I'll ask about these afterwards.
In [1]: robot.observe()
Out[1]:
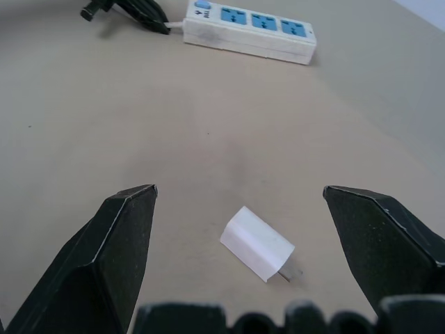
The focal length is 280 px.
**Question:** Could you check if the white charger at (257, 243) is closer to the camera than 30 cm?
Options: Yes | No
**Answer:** Yes

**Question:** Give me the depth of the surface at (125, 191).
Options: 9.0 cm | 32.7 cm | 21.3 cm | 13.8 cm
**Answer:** 9.0 cm

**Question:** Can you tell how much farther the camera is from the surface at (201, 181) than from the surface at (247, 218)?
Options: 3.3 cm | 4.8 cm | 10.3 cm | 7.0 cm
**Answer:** 4.8 cm

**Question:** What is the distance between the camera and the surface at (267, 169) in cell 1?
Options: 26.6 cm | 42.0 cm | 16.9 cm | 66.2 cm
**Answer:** 26.6 cm

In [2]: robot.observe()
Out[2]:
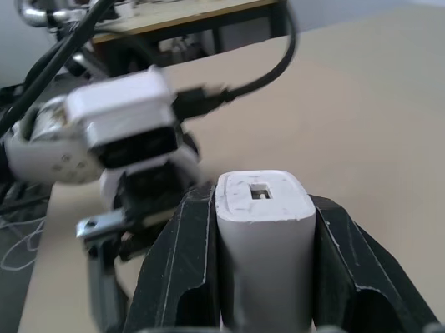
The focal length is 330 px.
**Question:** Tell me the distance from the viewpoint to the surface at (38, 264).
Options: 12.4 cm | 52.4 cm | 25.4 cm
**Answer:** 25.4 cm

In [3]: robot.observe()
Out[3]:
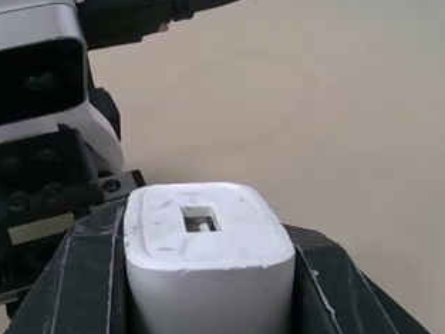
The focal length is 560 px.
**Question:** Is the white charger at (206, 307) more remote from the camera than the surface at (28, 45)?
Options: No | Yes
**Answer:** No

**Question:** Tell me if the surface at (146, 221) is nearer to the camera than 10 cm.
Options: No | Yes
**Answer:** Yes

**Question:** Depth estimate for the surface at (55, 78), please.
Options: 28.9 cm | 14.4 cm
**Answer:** 14.4 cm

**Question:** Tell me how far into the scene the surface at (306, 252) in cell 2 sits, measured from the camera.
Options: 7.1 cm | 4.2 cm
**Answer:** 7.1 cm

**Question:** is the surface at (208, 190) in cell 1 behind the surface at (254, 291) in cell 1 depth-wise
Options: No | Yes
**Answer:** Yes

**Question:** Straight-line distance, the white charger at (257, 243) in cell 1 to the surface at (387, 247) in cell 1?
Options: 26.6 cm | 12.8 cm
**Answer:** 12.8 cm

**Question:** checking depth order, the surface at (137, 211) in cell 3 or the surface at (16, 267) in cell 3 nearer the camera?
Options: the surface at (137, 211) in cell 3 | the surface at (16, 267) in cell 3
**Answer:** the surface at (137, 211) in cell 3

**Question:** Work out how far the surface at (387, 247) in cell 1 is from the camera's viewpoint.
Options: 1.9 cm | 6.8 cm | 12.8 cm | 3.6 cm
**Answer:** 6.8 cm

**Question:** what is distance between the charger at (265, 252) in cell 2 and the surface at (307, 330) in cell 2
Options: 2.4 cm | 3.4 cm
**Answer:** 2.4 cm

